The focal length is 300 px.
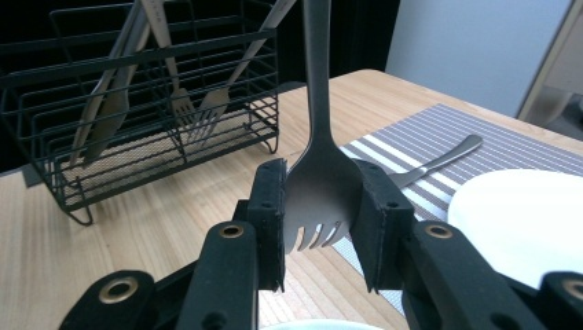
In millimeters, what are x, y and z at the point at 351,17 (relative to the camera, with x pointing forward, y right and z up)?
(1319, 270, 655)

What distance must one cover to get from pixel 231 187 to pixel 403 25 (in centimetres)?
153.1

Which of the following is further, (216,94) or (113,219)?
(216,94)

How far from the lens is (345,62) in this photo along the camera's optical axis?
1447 mm

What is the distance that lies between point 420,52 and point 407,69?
10.8 centimetres

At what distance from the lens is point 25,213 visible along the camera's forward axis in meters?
0.268

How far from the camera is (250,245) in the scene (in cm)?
6.4

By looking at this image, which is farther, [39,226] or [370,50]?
[370,50]

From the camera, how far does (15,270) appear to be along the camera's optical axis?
0.221 metres

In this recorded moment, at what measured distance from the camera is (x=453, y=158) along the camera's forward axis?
1.029ft

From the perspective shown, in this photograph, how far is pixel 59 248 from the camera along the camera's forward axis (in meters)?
0.237

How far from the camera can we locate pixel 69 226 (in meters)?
0.255

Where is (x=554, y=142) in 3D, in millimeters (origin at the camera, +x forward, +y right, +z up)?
(348, 311, 26)

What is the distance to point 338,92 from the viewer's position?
471 millimetres

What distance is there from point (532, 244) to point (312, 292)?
174 mm

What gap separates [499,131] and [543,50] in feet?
3.582

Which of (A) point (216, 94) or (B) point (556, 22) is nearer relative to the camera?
(A) point (216, 94)
